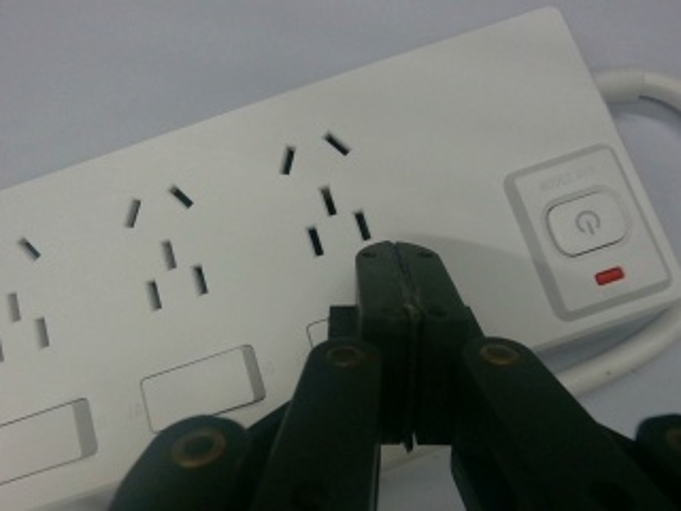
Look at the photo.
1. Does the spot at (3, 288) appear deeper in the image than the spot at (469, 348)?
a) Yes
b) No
a
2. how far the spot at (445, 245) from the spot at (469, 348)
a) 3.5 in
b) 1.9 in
b
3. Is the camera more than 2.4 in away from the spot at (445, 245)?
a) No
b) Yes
b
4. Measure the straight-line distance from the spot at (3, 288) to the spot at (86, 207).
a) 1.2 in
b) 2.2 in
a
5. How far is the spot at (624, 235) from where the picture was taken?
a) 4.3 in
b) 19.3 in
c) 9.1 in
a
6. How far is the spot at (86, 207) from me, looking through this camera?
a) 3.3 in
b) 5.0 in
b
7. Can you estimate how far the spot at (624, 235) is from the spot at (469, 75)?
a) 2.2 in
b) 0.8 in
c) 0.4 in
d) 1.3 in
a
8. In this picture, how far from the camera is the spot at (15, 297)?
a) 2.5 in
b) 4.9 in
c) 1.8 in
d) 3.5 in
b
